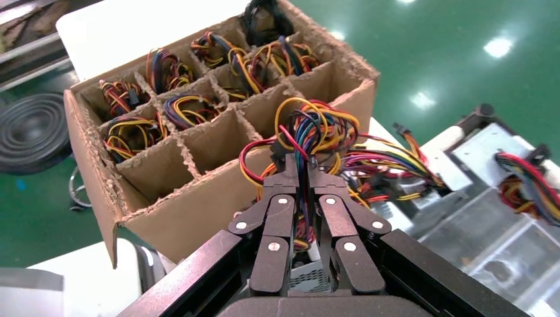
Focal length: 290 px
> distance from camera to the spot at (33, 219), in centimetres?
139.1 centimetres
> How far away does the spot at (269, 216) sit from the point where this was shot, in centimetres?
10.9 centimetres
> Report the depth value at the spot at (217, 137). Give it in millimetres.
446 millimetres
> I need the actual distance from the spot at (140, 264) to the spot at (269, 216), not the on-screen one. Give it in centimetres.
111.3 centimetres
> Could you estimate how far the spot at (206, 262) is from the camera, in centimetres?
8.7 centimetres
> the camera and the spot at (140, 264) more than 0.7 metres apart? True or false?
true
